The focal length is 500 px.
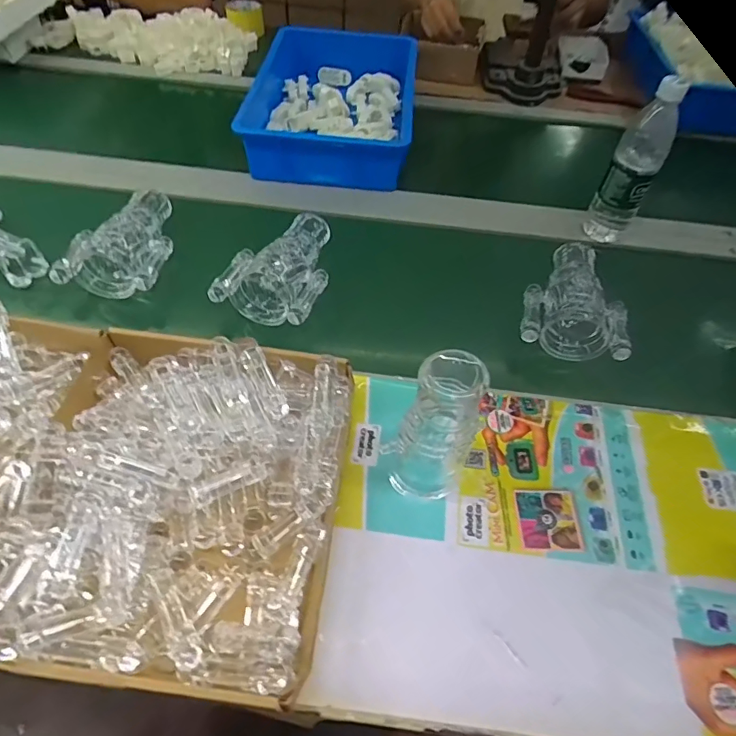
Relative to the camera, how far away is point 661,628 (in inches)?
17.73

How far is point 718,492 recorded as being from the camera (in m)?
0.533

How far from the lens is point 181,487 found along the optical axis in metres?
0.469

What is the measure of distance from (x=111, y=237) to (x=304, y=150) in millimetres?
320

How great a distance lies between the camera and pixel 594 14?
120.6 centimetres

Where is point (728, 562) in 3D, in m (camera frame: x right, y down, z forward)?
(0.367, 0.198, 0.504)

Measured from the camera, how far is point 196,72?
3.536ft

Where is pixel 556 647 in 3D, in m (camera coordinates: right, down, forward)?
(0.167, 0.248, 0.442)

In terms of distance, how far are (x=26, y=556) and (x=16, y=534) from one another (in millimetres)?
21

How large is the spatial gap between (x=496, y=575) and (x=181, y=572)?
28.9 centimetres

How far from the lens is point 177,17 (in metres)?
1.117

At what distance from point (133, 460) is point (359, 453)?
0.720 feet

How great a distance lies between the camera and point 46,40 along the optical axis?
1.093 meters

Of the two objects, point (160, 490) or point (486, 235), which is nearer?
point (160, 490)

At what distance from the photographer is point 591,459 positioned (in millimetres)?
541

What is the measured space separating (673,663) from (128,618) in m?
0.466

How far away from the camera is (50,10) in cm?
111.8

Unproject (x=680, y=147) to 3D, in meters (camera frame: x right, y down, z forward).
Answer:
(0.631, -0.446, 1.001)

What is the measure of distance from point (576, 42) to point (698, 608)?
113.7 cm

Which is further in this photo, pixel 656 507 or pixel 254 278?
pixel 254 278

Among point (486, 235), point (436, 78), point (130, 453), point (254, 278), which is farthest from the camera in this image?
point (436, 78)

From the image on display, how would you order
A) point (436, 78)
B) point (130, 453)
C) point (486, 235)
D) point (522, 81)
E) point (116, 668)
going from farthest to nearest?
1. point (436, 78)
2. point (522, 81)
3. point (486, 235)
4. point (130, 453)
5. point (116, 668)
